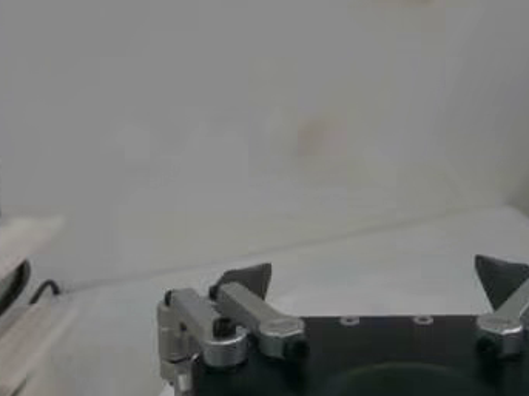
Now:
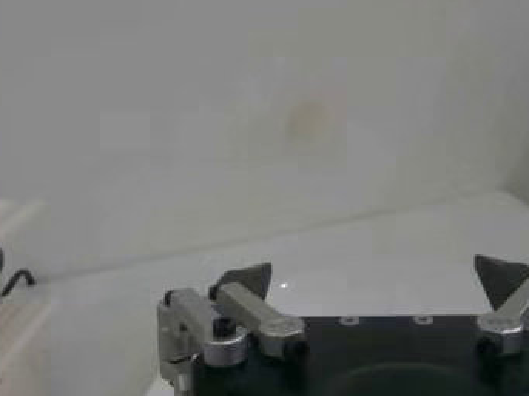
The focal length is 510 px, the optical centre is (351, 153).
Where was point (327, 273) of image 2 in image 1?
[334, 285]
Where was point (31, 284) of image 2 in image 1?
[57, 293]
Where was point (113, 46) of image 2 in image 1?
[133, 70]
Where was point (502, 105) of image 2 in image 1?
[506, 122]
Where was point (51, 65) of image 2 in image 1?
[76, 88]
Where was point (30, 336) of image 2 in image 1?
[53, 341]
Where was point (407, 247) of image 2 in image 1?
[412, 260]
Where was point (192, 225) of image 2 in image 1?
[206, 239]
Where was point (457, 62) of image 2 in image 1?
[461, 80]
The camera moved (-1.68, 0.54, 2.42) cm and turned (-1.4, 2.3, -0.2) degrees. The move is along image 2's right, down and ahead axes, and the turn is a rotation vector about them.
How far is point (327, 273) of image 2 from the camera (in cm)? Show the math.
Same point in image 1: (334, 285)
Lens distortion: small
With the camera's turn undone = (334, 285) rotated by (1.4, -2.3, 0.2) degrees = (313, 272)
Shift in x = 313 − 327 = -14 px
Pixels from centre = 313 − 351 = -38 px
Depth = (focal length × move right − pixels from centre × move ahead) ÷ shift = (510 × (-1.68) − (-38) × 2.42) ÷ (-14) = (-856.8 − (-91.96)) ÷ (-14) = -764.84 ÷ (-14) = 54.6 cm
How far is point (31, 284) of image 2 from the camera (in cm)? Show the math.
Same point in image 1: (57, 293)
Lens distortion: small
With the camera's turn undone = (57, 293) rotated by (1.4, -2.3, 0.2) degrees = (31, 282)
Shift in y = 282 − 284 = -2 px, too small to triangulate
Depth ≈ 60.7 cm
